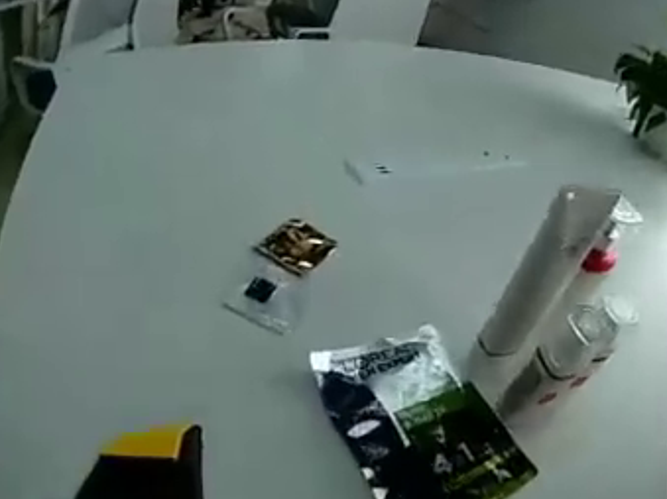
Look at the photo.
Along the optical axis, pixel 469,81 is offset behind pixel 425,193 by 39.3 centimeters.
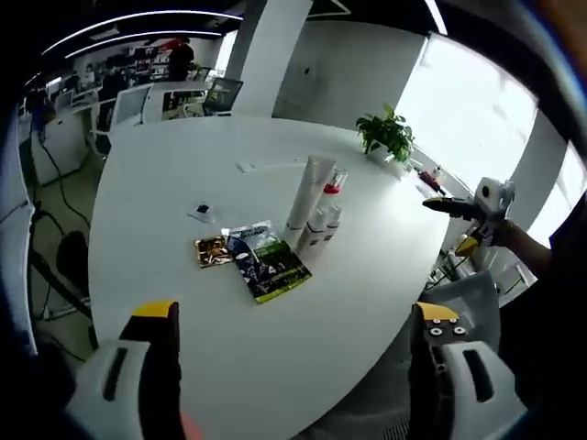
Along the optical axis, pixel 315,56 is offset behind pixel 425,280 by 205.3 centimeters.
